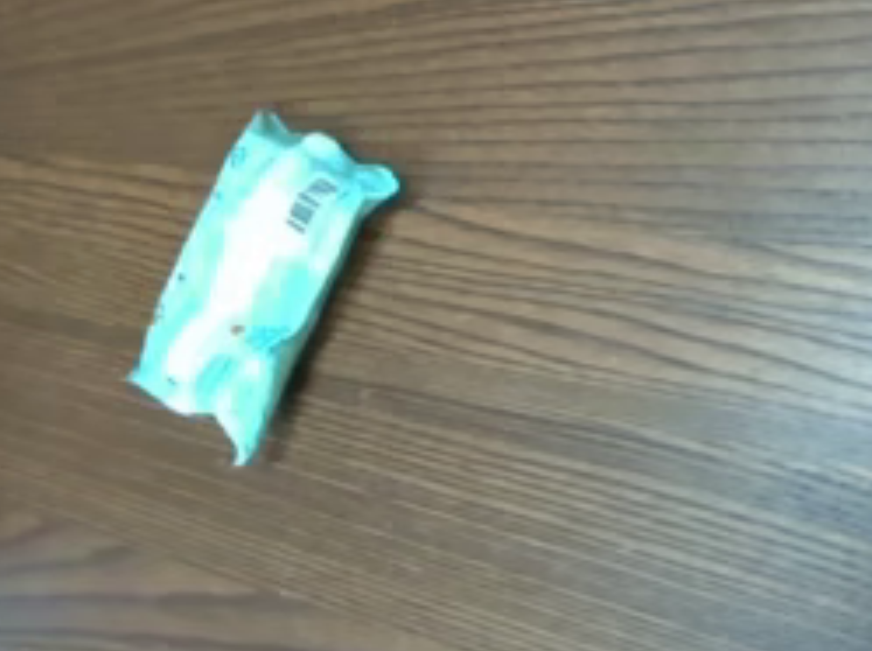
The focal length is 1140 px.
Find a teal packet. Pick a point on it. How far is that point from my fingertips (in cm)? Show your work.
Where the fingertips would meet: pixel (491, 610), depth ≈ 9.5 cm
Teal packet: pixel (299, 194), depth ≈ 43.9 cm
Forward = object depth − fingertip depth = 43.9 − 9.5 = 34.4 cm
Right of the fingertips ≈ -7.5 cm
Down from the fingertips ≈ -3.5 cm
Distance = √(forward² + right² + down²) = √(34.4² + (-7.5)² + (-3.5)²) = 35.4 cm
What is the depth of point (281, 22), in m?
0.495
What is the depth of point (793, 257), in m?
0.384
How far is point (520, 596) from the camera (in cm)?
41.0
